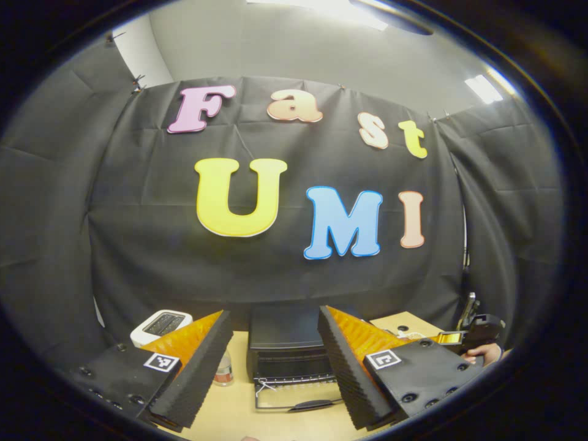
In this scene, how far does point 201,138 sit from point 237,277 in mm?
646

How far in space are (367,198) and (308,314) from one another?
56.4 centimetres

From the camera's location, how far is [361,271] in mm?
781

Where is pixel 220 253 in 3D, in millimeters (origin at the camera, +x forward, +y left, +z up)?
(658, 263, -134)

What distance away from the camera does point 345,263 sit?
764mm

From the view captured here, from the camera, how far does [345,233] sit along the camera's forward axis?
0.767 meters

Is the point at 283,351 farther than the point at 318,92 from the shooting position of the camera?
No

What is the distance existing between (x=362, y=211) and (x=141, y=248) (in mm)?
912

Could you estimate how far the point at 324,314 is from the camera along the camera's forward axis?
0.131m

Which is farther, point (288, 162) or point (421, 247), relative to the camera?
point (421, 247)

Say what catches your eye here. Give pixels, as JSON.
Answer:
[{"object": "table", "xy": [236, 410]}, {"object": "oven", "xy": [290, 352]}]

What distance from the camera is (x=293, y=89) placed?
0.764 m

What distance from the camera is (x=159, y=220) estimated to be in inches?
23.86

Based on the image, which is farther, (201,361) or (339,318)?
(339,318)

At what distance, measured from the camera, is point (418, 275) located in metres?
0.863

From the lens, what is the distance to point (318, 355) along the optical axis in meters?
0.475

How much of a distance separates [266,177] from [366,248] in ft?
1.723

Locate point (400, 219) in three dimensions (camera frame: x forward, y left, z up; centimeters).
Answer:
(83.1, -50.5, 0.8)
